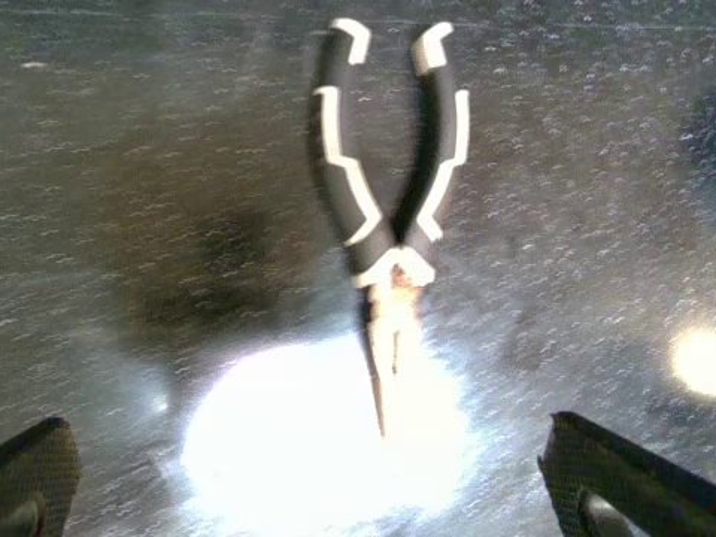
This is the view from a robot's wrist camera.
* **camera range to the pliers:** 19.7 cm
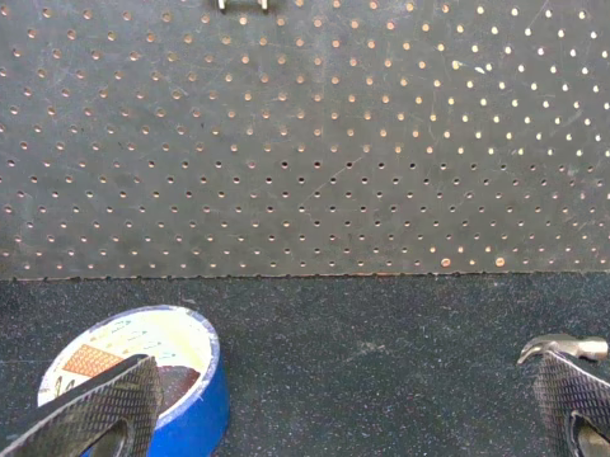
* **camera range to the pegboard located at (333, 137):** 32.0 cm
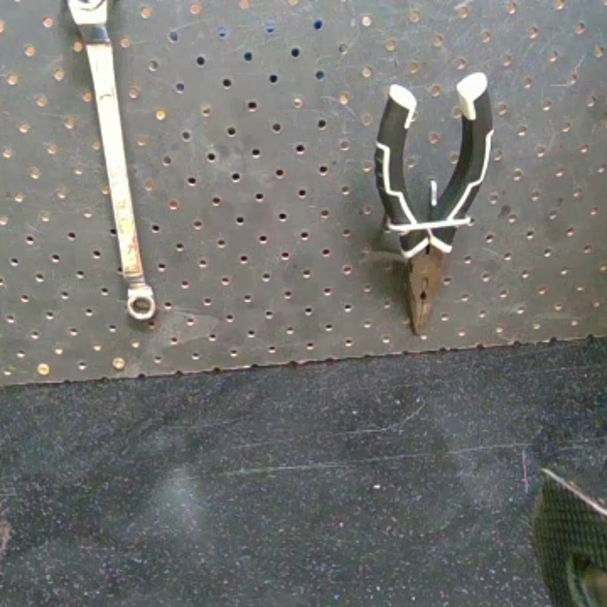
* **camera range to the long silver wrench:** 35.5 cm
